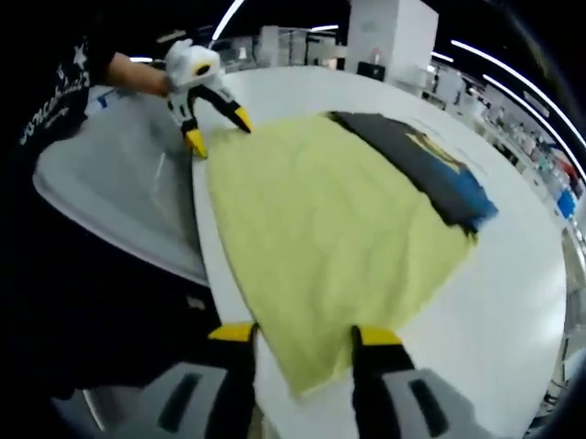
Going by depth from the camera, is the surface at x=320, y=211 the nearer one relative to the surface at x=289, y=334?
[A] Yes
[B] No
[B] No

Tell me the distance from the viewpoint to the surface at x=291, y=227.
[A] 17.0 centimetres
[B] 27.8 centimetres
[A] 17.0 centimetres

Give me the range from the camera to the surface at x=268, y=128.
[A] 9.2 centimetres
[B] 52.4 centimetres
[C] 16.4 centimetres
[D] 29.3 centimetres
[D] 29.3 centimetres

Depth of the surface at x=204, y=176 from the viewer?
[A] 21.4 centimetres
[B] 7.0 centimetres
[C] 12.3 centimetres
[A] 21.4 centimetres

